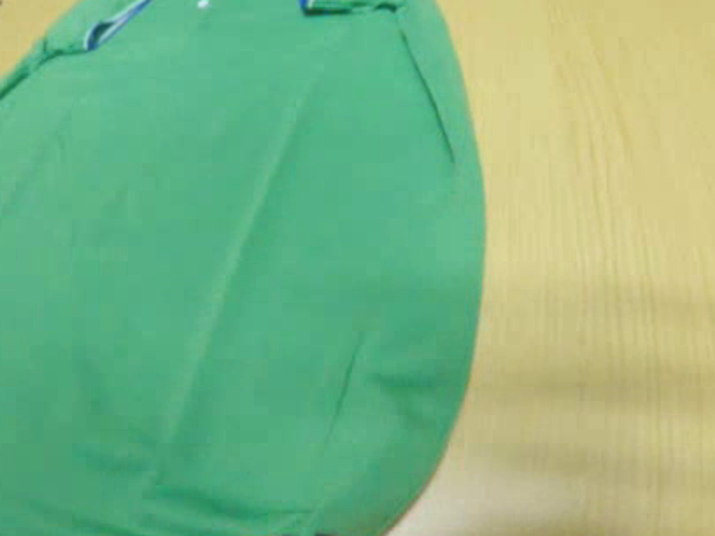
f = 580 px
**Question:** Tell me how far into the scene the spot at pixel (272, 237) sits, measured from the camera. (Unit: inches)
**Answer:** 9

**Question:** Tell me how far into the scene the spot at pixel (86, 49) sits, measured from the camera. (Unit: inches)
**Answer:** 14

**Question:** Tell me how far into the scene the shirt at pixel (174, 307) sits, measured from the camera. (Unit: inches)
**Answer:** 8

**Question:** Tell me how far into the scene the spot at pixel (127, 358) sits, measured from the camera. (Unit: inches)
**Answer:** 7

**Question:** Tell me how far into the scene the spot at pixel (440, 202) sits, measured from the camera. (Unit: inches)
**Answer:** 9

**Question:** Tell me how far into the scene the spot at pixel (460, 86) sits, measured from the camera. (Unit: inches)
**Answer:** 10

